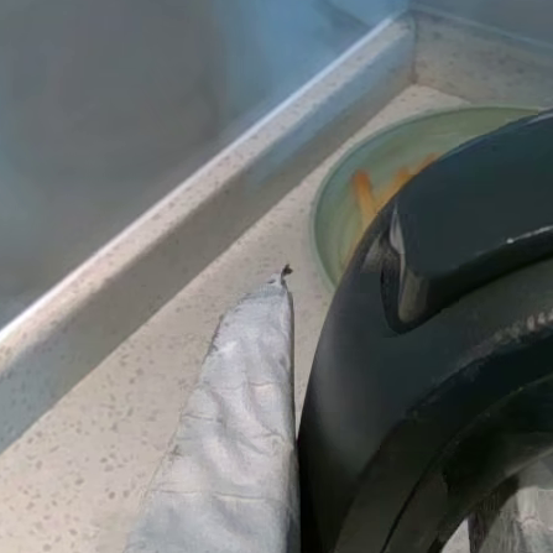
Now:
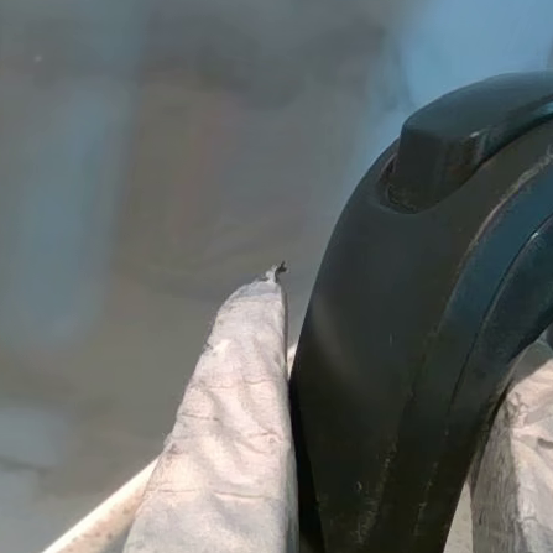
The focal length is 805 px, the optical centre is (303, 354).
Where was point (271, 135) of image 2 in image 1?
out of view
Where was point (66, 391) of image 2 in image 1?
out of view
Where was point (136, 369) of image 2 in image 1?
out of view
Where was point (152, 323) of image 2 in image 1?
out of view
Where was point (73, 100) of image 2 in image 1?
out of view
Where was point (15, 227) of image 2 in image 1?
out of view
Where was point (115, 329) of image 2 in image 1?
out of view
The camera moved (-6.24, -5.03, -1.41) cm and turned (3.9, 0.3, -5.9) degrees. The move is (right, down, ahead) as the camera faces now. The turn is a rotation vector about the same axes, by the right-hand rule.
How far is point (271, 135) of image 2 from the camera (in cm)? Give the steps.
Same point in image 1: out of view, so can't triangulate
Depth ≈ 31.6 cm
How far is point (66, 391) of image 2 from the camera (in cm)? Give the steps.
Same point in image 1: out of view, so can't triangulate
Depth ≈ 28.9 cm
